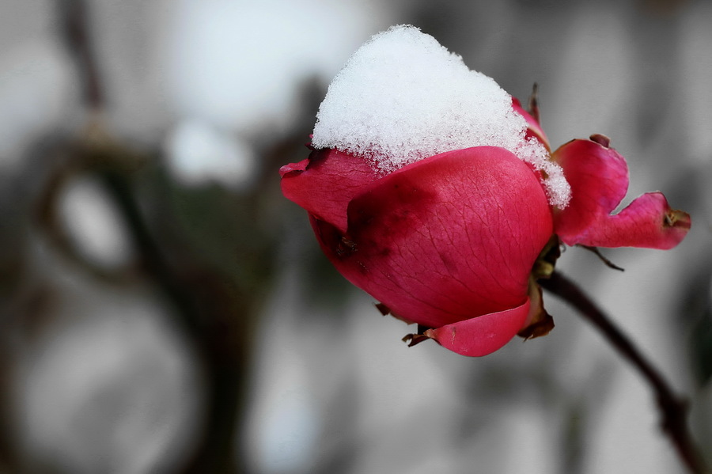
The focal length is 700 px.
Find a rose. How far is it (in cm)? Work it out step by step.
Position in the image: (470, 230)
Endpoints: (315, 233), (688, 221)
Apparent size = √((688 − 315)² + (233 − 221)²) = 373 px
Actual size ≈ 4.8 cm
Distance from the camera = focal length × actual size / apparent size = 700 × 4.8 / 373 = 9.0 cm
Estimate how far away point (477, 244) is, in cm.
8.9
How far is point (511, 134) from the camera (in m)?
0.095
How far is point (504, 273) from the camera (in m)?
0.093
